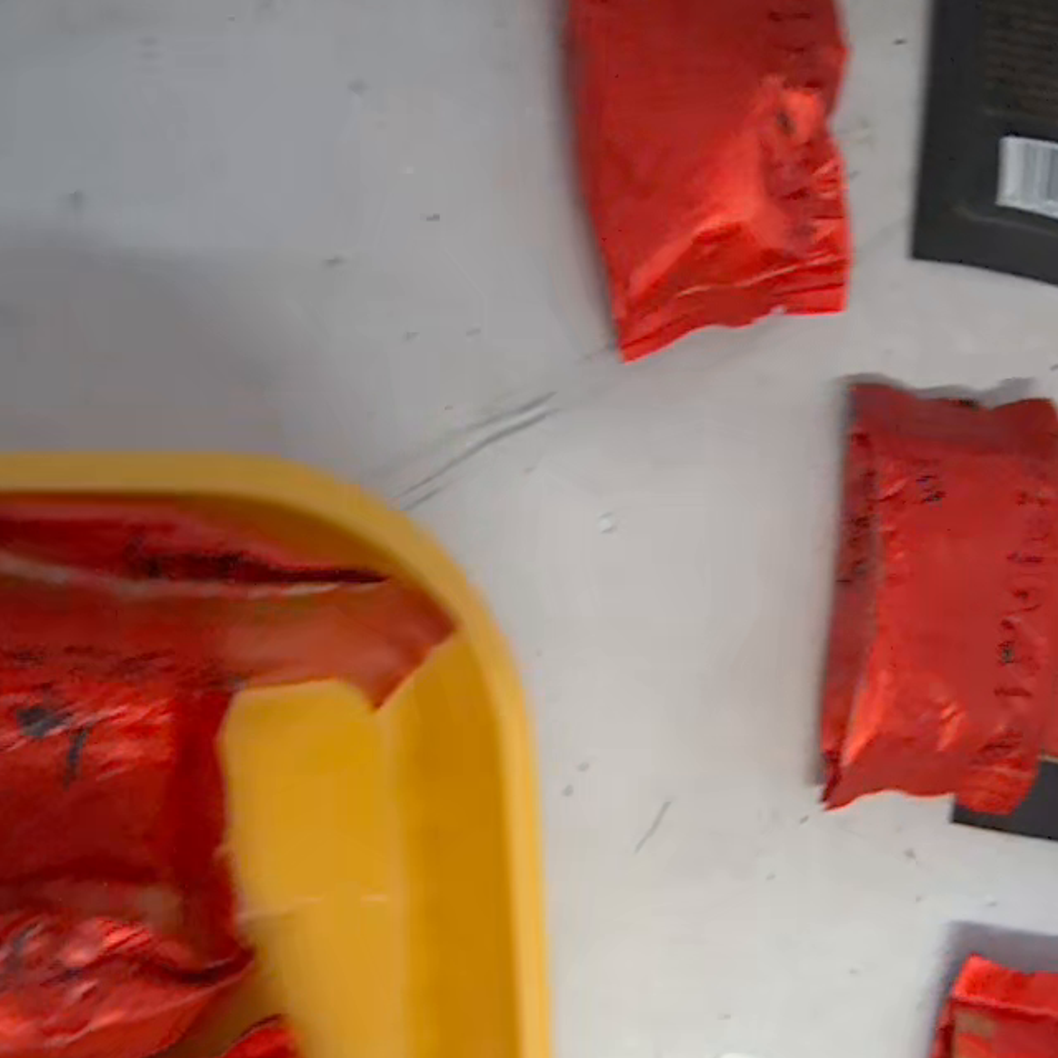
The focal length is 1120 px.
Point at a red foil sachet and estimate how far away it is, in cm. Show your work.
Pixel: (703, 19)
Opposite edges: (574, 125), (835, 98)
Apparent size = √((835 − 574)² + (125 − 98)²) = 262 px
Physical size ≈ 5.4 cm
Distance = focal length × physical size ÷ apparent size = 1120 × 5.4 ÷ 262 = 23.1 cm
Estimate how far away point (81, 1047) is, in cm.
17.9
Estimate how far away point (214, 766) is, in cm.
21.5
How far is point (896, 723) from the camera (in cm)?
25.8
